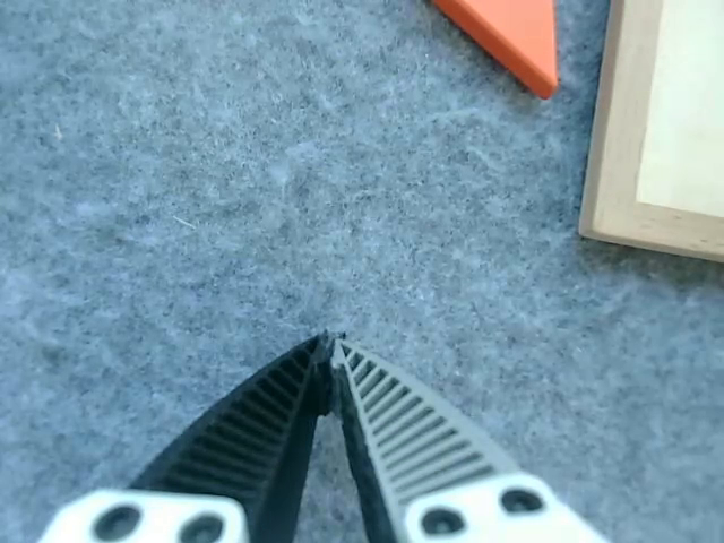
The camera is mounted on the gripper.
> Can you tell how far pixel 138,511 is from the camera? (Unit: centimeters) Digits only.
7.1
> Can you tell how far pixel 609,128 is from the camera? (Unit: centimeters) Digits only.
12.4
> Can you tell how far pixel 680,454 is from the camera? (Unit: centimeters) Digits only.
12.6
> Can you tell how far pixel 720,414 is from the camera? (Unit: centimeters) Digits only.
12.7
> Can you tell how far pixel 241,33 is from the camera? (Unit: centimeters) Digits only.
13.5
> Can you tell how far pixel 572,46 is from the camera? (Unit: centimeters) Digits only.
13.4
